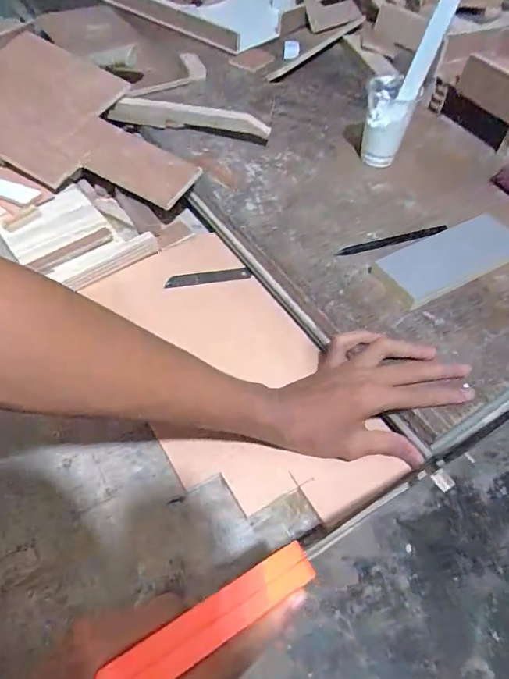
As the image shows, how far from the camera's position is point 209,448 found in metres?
0.412

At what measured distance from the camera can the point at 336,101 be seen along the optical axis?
71.3 cm

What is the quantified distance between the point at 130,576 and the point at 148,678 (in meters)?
0.146

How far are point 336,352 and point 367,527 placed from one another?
891 mm

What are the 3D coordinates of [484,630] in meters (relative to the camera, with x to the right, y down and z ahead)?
(0.528, 0.668, 1.052)

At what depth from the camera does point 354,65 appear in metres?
0.771

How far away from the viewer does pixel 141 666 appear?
219 millimetres

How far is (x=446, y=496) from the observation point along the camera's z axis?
1.242 metres

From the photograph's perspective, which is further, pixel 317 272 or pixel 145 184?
pixel 145 184

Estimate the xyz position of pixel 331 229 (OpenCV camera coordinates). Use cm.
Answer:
(9.0, -12.9, 53.5)

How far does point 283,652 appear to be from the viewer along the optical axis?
1010 mm

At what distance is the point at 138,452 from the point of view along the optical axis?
41.3cm

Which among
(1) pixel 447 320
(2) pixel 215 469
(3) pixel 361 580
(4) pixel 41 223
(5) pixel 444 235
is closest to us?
(2) pixel 215 469

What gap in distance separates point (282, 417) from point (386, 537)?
0.944 meters

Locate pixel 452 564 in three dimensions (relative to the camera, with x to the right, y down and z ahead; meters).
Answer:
(0.490, 0.558, 1.134)

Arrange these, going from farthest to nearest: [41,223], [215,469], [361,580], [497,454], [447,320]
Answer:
[497,454] > [361,580] > [41,223] > [447,320] > [215,469]

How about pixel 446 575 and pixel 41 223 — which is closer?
pixel 41 223

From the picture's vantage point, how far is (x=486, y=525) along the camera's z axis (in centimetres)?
120.0

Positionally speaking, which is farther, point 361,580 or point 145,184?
point 361,580

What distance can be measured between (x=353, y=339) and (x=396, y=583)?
92.7 cm

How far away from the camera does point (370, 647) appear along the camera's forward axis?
3.349ft

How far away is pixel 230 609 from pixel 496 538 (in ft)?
3.917

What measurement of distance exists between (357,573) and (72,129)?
110.1cm
